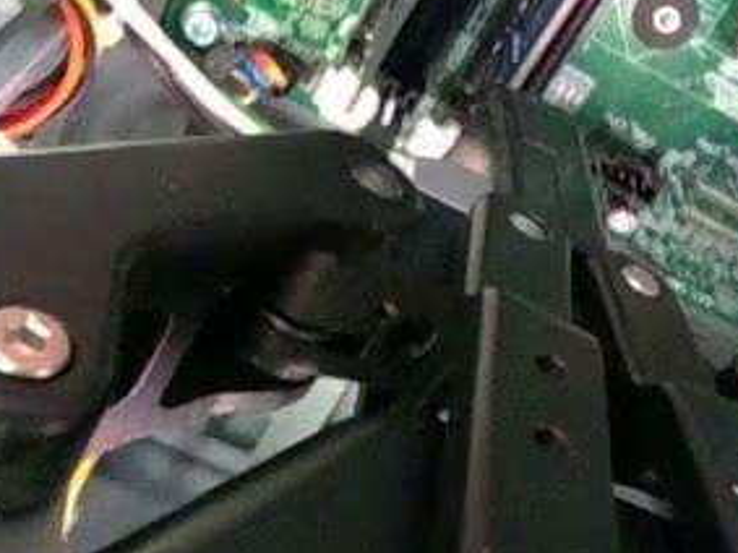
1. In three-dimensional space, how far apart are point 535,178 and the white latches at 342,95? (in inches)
Around 2.0 inches
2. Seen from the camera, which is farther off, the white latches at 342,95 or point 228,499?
The white latches at 342,95
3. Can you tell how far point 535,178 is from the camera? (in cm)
Around 14.4 centimeters
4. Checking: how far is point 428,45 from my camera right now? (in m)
Around 0.183 meters
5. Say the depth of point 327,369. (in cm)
Around 11.4 centimeters
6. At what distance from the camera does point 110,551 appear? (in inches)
Around 2.8 inches
